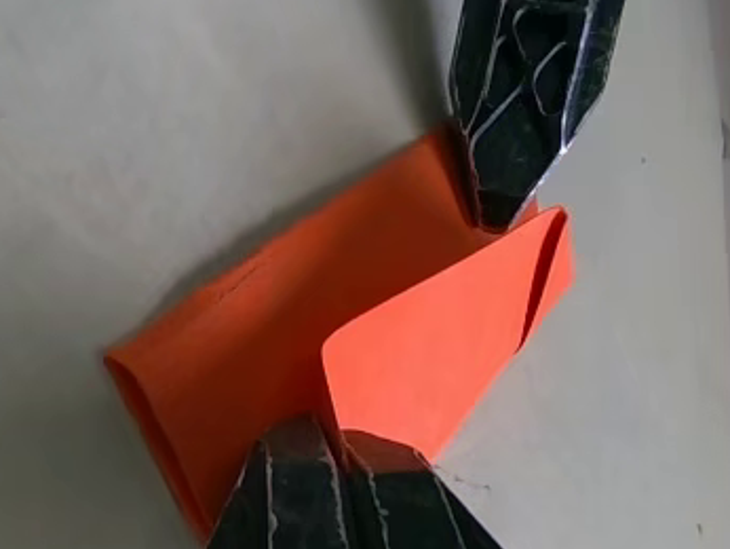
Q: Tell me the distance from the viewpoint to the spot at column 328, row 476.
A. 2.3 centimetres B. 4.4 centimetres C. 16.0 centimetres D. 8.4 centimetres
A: D
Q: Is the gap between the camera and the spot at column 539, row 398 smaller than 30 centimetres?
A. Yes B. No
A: A
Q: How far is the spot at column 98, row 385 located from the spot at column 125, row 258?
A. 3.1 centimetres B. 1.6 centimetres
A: B
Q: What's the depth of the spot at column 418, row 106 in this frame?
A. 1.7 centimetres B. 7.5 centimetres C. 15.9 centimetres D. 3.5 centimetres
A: C
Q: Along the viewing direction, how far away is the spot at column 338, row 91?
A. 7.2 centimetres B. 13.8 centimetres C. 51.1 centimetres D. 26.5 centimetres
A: B
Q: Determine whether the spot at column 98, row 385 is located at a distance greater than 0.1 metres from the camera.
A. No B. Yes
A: A
